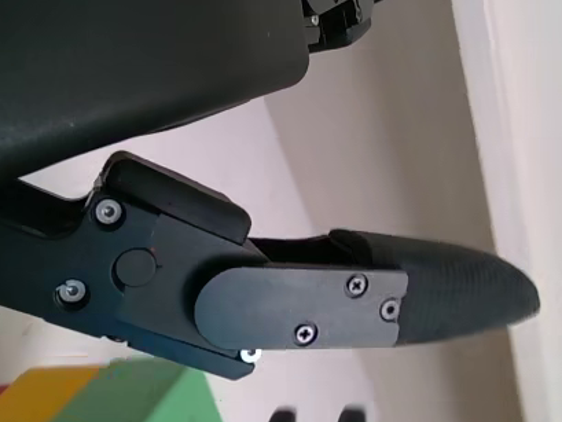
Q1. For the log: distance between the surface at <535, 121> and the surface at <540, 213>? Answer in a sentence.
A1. The distance separating the surface at <535, 121> and the surface at <540, 213> is roughly 12.4cm.

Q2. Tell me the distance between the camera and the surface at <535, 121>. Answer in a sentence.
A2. Along the camera's viewing axis, the surface at <535, 121> is 63.4cm out.

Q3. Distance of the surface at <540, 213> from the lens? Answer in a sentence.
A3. The estimated depth of the surface at <540, 213> from the camera is 68.8cm.

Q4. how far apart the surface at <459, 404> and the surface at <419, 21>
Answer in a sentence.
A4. The distance separating the surface at <459, 404> and the surface at <419, 21> is roughly 59.7cm.

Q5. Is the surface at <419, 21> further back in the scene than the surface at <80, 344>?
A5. yes

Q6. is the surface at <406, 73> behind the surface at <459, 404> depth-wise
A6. no

